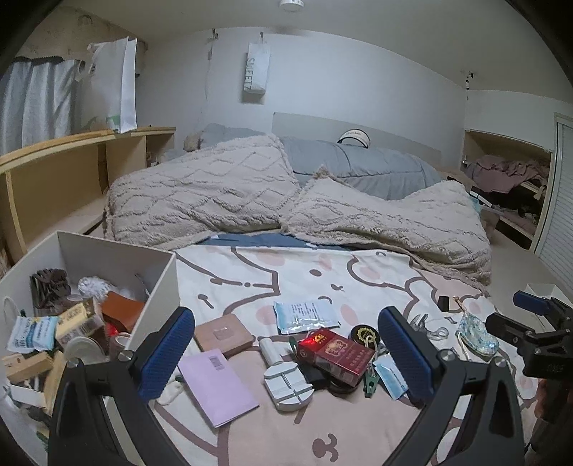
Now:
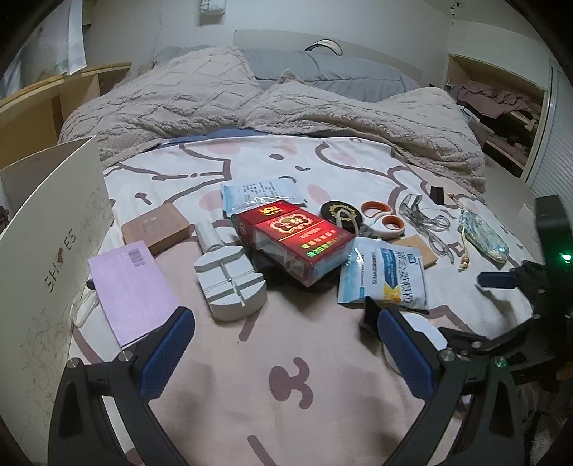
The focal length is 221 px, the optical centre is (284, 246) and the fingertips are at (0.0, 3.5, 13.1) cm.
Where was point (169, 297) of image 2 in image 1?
[245, 392]
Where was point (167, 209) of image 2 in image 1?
[232, 320]
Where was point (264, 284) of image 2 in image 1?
[313, 391]
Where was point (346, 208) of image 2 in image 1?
[369, 330]
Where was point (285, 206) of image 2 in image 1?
[327, 333]
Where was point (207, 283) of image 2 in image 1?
[274, 387]
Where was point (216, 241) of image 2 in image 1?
[277, 357]
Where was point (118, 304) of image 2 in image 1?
[208, 395]
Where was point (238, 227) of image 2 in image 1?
[295, 350]
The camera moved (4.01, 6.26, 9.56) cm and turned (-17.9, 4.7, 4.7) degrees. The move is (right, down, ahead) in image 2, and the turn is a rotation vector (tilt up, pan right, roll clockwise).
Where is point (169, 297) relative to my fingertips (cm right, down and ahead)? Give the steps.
Same point in image 1: (245, 392)
Lens distortion: too large to triangulate
Estimated depth ≈ 15.8 cm
Right of the camera ≈ -9.3 cm
Down from the camera ≈ 4.1 cm
From the fingertips = (right, down, depth) − fingertips = (-9.3, 4.1, 15.8) − (0.0, 3.5, 13.1) = (-9.3, 0.6, 2.7) cm
Between the fingers? no
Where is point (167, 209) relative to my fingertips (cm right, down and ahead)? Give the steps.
Same point in image 1: (232, 320)
Lens distortion: too large to triangulate
Estimated depth ≈ 23.7 cm
Right of the camera ≈ -14.0 cm
Down from the camera ≈ -4.4 cm
From the fingertips = (right, down, depth) − fingertips = (-14.0, -4.4, 23.7) − (0.0, 3.5, 13.1) = (-14.0, -7.9, 10.6) cm
Between the fingers? no
